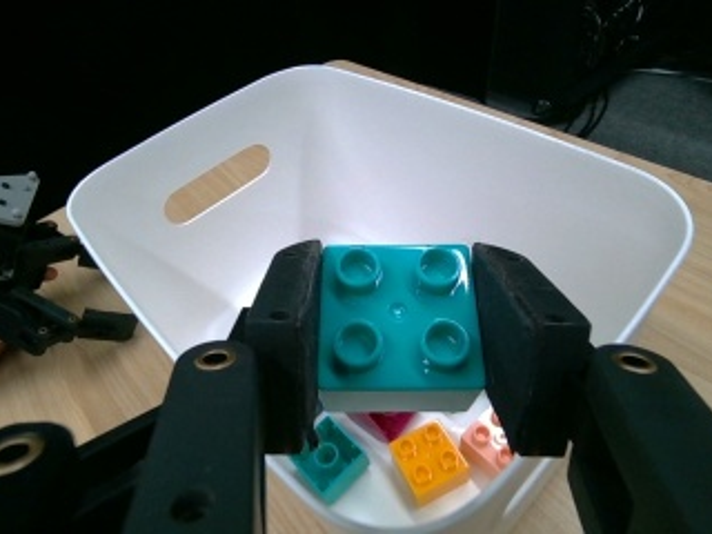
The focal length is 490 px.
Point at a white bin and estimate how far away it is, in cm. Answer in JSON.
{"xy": [399, 170], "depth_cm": 31.6}
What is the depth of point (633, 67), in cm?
165.9
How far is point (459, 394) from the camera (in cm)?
9.6
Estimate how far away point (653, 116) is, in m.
1.509
